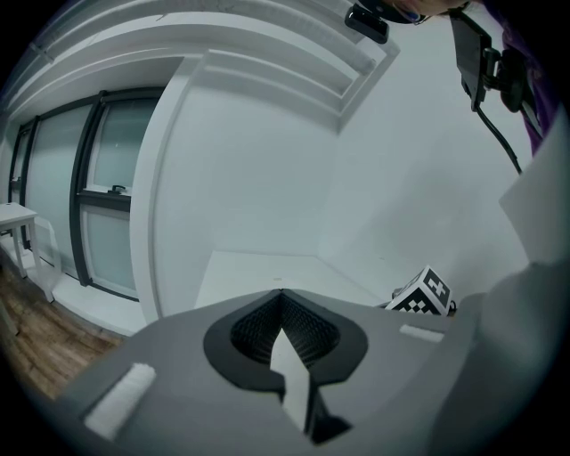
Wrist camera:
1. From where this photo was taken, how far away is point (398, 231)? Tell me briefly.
The distance between the lens and point (398, 231) is 0.427 metres.
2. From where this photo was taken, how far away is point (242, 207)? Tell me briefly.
The distance between the lens and point (242, 207) is 0.643 metres.
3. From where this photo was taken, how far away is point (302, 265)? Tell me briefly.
The distance between the lens and point (302, 265) is 0.654 metres.
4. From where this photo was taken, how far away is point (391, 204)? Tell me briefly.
The distance between the lens and point (391, 204) is 0.461 metres.
